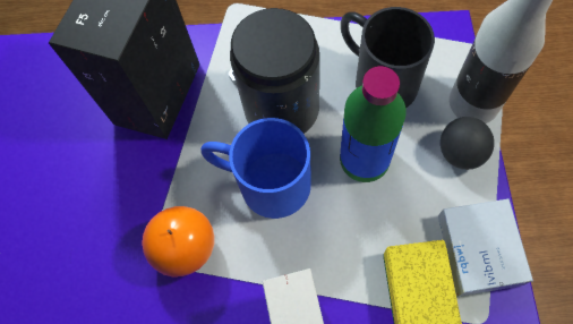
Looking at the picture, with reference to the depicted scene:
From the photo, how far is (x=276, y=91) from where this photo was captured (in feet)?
1.656

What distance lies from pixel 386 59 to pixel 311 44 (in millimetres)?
171

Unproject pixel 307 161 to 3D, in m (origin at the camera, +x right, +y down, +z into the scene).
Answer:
(0.020, -0.001, 0.510)

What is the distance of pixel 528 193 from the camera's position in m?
1.304

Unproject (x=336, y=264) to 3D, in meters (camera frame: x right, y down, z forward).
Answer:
(0.052, 0.104, 0.562)

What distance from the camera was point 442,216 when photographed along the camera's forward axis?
0.555 metres

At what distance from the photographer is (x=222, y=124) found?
62.5 centimetres

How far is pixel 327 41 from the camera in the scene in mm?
658

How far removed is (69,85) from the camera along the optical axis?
655 millimetres

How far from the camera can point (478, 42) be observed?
503 mm

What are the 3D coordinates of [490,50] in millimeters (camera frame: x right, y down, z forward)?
(187, -102, 485)

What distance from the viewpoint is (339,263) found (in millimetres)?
562

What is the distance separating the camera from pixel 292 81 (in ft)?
1.637
